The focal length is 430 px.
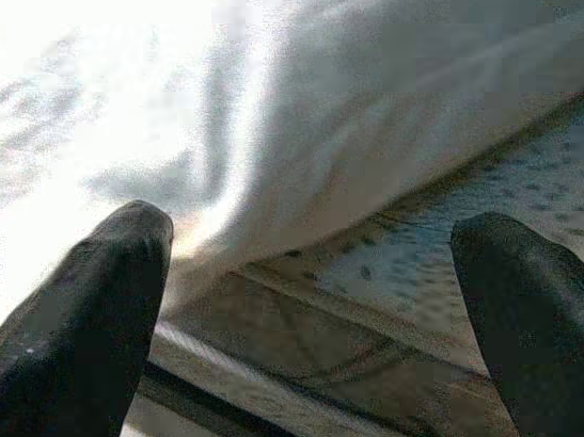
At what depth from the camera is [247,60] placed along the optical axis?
0.353ft

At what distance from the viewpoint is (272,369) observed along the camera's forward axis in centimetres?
23.2

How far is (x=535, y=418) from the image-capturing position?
0.248 feet

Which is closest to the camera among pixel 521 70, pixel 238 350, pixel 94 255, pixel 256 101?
pixel 94 255

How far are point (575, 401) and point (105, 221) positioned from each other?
0.084 metres

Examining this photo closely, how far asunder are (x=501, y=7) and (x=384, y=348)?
140 mm

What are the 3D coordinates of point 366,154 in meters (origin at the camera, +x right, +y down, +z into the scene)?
(0.023, -0.020, 0.135)

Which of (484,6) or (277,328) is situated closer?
(484,6)

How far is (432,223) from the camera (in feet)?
0.711

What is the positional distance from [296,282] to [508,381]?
13.2 cm

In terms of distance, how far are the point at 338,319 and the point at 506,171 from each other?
0.418 ft

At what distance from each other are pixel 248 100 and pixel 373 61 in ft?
0.125

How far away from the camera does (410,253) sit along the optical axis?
0.208 meters

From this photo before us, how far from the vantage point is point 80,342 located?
0.197 ft

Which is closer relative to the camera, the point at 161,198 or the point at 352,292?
the point at 161,198

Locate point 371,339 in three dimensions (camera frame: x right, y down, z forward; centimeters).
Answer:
(3.5, 5.4, 19.8)

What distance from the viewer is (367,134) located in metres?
0.130

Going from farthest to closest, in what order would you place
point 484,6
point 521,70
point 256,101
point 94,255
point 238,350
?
point 238,350 > point 521,70 > point 484,6 > point 256,101 > point 94,255

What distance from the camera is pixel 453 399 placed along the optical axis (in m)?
0.193

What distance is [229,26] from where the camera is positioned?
10.9 cm

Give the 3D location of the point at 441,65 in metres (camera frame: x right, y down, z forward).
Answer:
(0.048, -0.049, 0.139)
